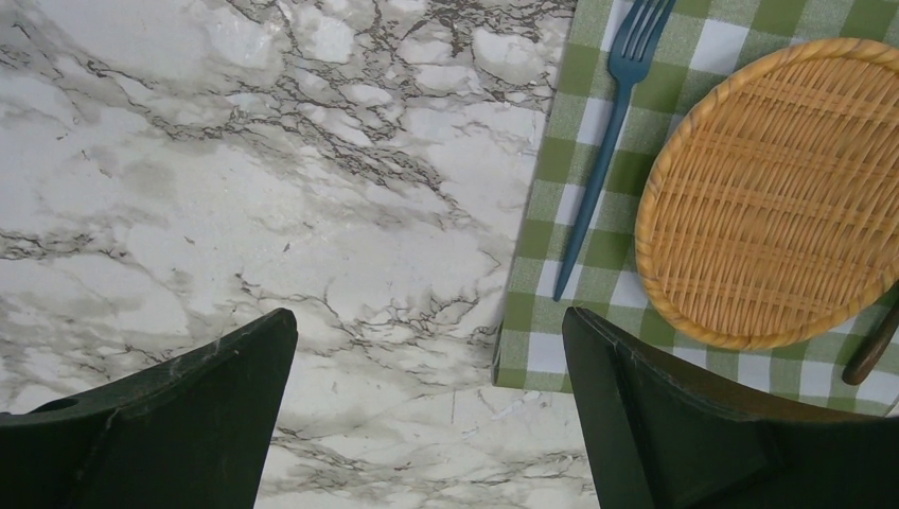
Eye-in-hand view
Want the cloth seen at x=722, y=32 farther from the image centre? Push it from which side, left or right?
left
To keep clear of the fork seen at x=638, y=34, should the operator jog the gripper to the right or left, as seen in the camera image?
left
